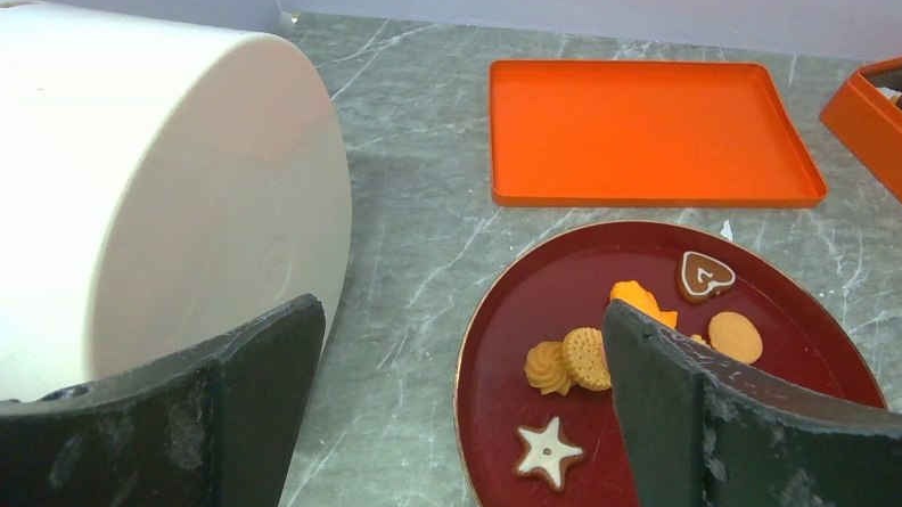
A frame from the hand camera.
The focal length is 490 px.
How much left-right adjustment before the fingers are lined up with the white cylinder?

4.3 inches to the left

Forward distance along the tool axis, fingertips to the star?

0.8 inches

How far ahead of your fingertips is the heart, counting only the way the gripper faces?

6.3 inches

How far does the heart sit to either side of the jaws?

7.5 inches to the right

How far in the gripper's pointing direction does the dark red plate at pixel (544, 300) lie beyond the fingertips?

5.6 inches

